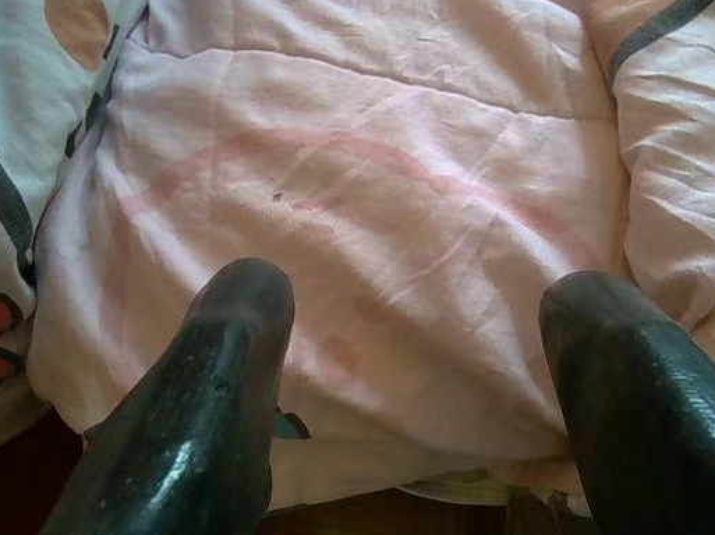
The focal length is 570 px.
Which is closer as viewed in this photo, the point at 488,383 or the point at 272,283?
the point at 272,283

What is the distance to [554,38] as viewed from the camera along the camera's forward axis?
0.236 m

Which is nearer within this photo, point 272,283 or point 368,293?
point 272,283

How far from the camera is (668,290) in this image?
175 mm

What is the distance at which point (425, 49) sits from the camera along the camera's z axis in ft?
0.794

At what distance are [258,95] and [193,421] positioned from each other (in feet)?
0.647

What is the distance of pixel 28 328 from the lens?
0.236m

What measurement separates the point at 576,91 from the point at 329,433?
170 mm

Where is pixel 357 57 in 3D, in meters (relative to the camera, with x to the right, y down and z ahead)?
(0.000, -0.090, 0.241)

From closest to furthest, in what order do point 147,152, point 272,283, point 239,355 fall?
point 239,355, point 272,283, point 147,152

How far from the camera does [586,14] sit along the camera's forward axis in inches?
9.25

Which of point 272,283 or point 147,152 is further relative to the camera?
point 147,152

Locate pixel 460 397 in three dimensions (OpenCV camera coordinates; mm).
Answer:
(38, 49, 210)

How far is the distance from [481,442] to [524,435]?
17 mm

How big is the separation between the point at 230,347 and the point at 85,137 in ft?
0.680

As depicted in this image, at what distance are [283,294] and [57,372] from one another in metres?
0.168

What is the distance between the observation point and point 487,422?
0.703ft

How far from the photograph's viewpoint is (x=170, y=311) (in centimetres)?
21.8

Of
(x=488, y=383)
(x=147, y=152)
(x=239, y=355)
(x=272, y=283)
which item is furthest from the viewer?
(x=147, y=152)

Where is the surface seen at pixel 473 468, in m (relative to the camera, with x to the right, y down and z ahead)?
(0.049, 0.086, 0.240)

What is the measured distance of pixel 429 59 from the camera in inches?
9.46

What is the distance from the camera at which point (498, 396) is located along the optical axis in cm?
20.7

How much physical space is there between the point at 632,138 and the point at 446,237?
7.5 cm
